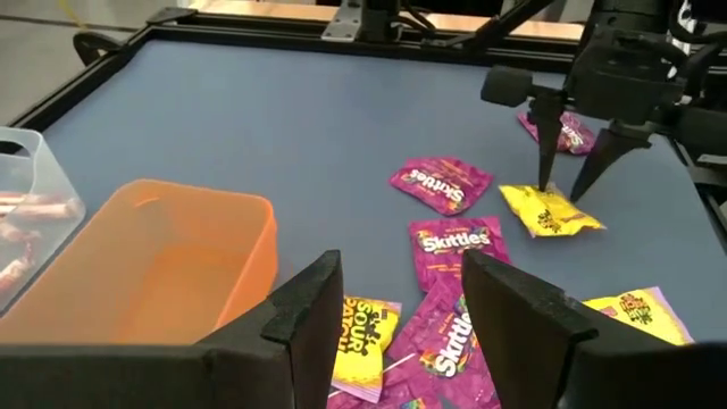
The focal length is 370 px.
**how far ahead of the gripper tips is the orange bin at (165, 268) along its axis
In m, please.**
I'd say 0.173 m.

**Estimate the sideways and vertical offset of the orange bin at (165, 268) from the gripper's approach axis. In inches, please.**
Go 7.0 in left and 3.8 in down.

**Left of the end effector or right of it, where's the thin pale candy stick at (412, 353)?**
Right, I think.

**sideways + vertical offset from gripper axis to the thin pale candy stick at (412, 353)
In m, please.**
It's 0.022 m right and 0.129 m down.

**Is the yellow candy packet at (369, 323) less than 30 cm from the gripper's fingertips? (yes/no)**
yes

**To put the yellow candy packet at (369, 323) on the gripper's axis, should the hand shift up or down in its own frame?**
Go down.

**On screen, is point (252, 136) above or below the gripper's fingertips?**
In the image, point (252, 136) is above the gripper's fingertips.

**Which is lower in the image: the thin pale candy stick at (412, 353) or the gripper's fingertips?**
The thin pale candy stick at (412, 353) is lower in the image.

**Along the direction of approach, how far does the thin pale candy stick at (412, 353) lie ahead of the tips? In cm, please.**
11.1 cm.

